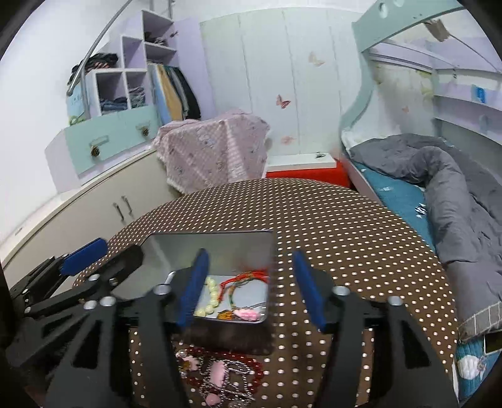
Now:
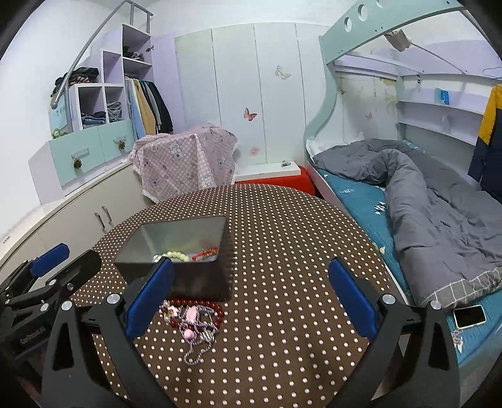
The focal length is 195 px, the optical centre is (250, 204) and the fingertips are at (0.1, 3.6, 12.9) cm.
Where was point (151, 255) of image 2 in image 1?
[169, 270]
